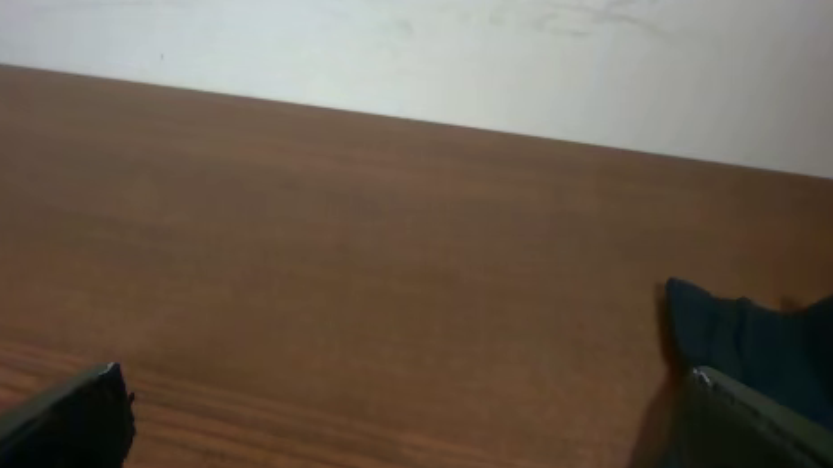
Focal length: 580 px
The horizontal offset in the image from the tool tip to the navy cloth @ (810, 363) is 24.0 centimetres right.
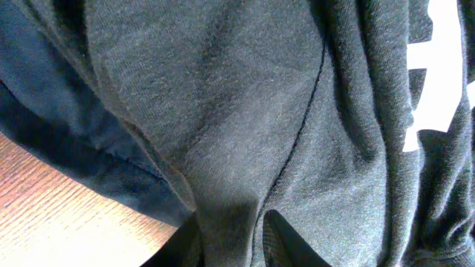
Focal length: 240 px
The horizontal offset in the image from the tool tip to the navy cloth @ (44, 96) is 8.8 centimetres left.
